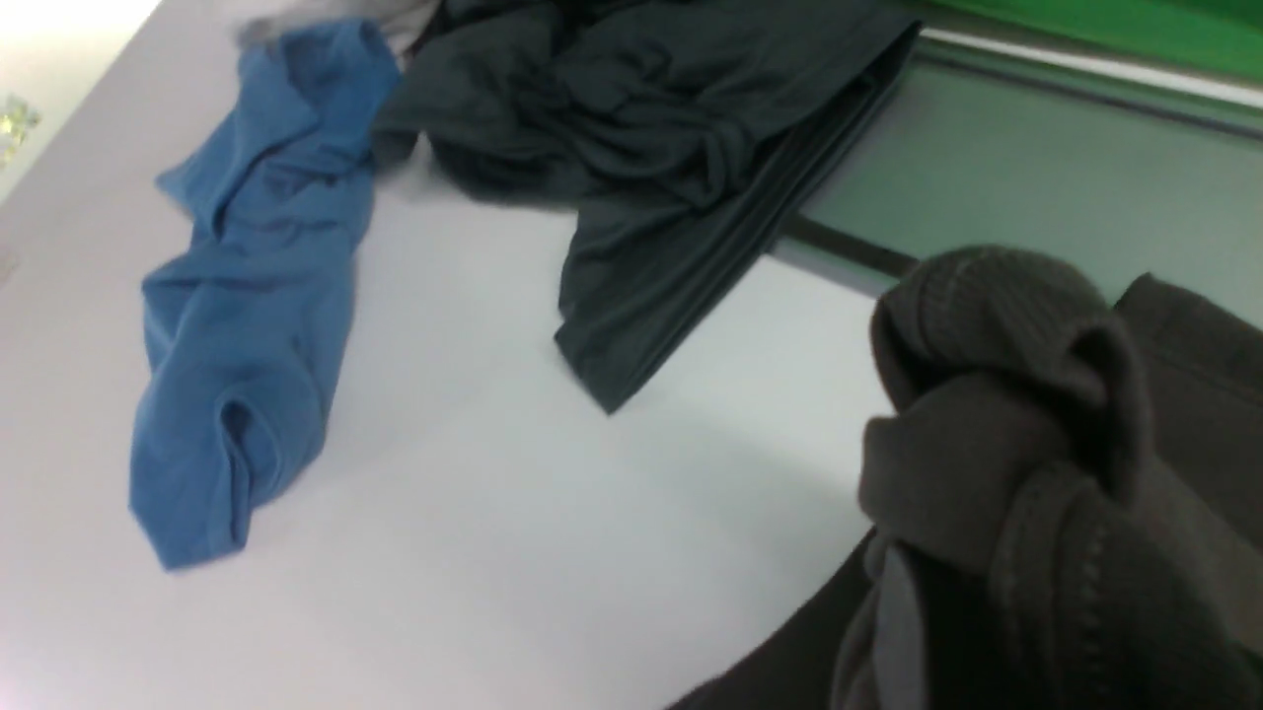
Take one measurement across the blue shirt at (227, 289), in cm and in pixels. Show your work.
Real span ≈ 11.2 cm
Edges: (148, 275), (352, 312)
Apparent span = √((352 − 148)² + (312 − 275)²) = 207 px
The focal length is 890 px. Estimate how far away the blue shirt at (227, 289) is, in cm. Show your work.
Depth = focal length × real span ÷ apparent span = 890 × 11.2 ÷ 207 = 48.2 cm
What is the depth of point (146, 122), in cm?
69.1
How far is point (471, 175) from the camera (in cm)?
48.0
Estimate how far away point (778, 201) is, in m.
0.382
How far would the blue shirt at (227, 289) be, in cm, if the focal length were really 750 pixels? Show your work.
Depth = focal length × real span ÷ apparent span = 750 × 11.2 ÷ 207 = 40.6 cm
